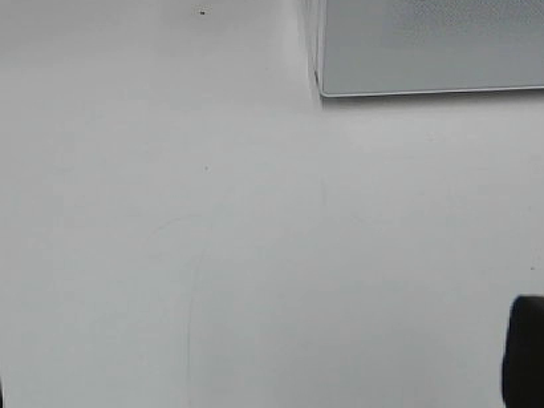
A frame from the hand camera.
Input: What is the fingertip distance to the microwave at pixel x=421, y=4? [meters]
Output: 0.409
